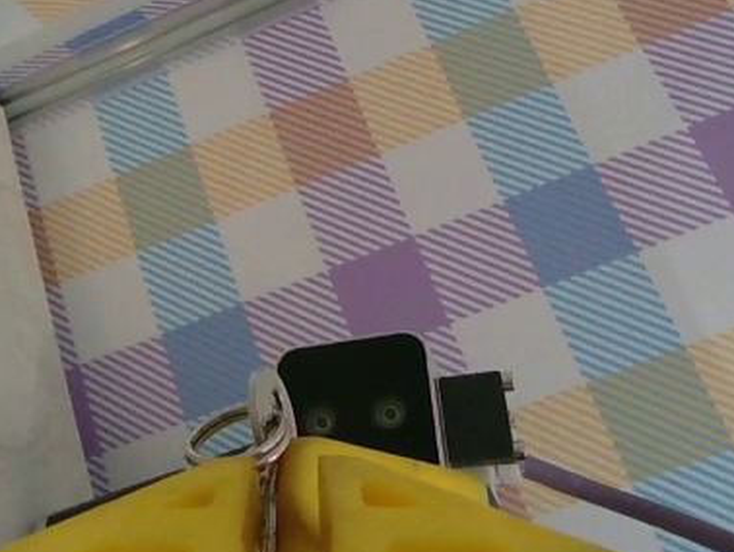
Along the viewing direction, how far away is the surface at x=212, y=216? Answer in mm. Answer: roughly 755 mm
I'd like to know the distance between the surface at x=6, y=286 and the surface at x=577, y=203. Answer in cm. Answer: roughly 51.2 cm
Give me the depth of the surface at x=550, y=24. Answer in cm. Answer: roughly 75.2 cm
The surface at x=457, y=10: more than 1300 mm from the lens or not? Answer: no
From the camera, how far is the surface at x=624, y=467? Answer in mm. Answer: roughly 679 mm
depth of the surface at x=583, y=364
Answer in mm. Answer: roughly 696 mm
